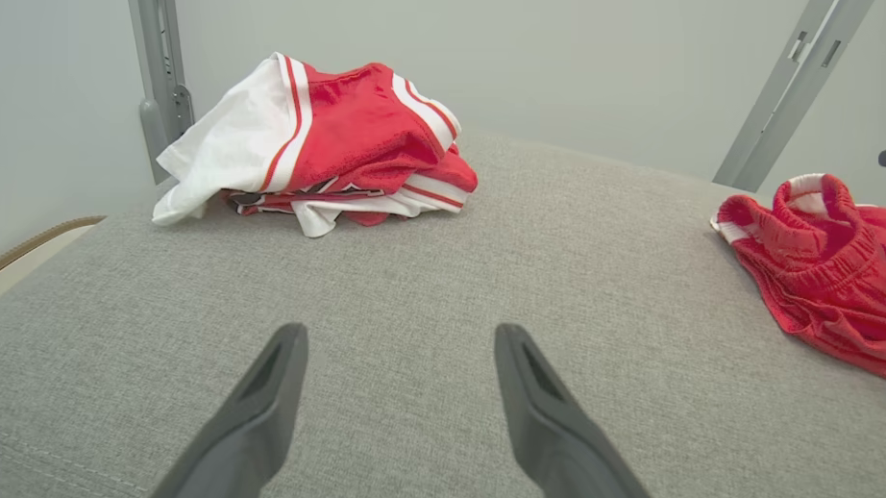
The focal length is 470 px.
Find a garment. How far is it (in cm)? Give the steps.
Location: (311, 132)
Edge pixels: (178, 141), (458, 127)
Apparent span = √((458 - 178)² + (141 - 127)²) = 280 px
Actual span ≈ 19.3 cm
Depth = focal length · actual span / apparent span = 470 · 19.3 / 280 = 32.4 cm
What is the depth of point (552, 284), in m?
0.286
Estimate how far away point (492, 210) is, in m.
0.347
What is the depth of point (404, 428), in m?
0.213
